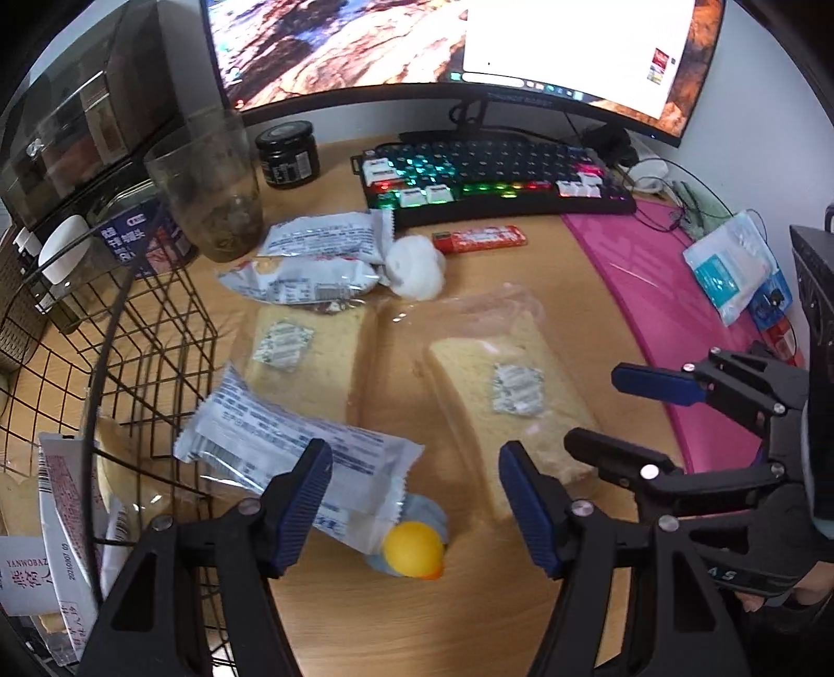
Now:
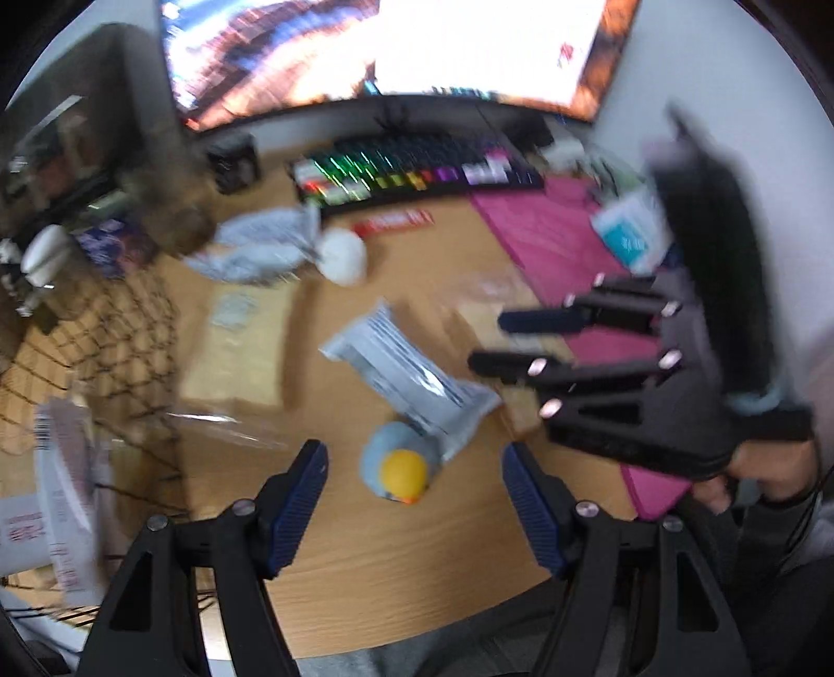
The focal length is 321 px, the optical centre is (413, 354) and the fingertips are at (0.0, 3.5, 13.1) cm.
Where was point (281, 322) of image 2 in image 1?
[346, 363]
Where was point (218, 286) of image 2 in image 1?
[264, 309]
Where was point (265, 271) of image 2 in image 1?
[325, 294]
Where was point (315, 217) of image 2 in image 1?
[388, 225]
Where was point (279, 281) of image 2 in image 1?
[344, 309]
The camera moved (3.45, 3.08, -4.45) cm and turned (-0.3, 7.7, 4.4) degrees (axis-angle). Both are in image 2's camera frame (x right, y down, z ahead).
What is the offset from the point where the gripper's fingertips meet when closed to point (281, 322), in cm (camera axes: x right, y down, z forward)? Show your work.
In image 1: (346, 363)
Lens distortion: small
With the camera's turn undone = (346, 363) rotated by (0.3, -7.7, -4.4) degrees = (300, 369)
Shift in y = 369 - 322 = 47 px
Pixels from centre = 369 - 354 = 15 px
Depth = (focal length * move down - pixels from centre * move ahead) / shift = (321 * 3.08 - 15 * (-4.45)) / 47 = (988.68 - (-66.75)) / 47 = 1055.43 / 47 = 22.5 cm
Right of the camera: about -9.9 cm
Down from the camera: about -2.4 cm
From the fingertips = (right, down, depth) - fingertips = (-9.9, -2.4, 22.5) - (0.0, 3.5, 13.1) = (-9.9, -5.9, 9.4) cm
Between the fingers? no
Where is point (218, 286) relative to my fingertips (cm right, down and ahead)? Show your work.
In image 1: (264, 309)
Lens distortion: too large to triangulate
Depth: about 22.9 cm
Right of the camera: about -16.3 cm
Down from the camera: about -5.7 cm
From the fingertips = (right, down, depth) - fingertips = (-16.3, -5.7, 22.9) - (0.0, 3.5, 13.1) = (-16.3, -9.2, 9.8) cm
Between the fingers? no
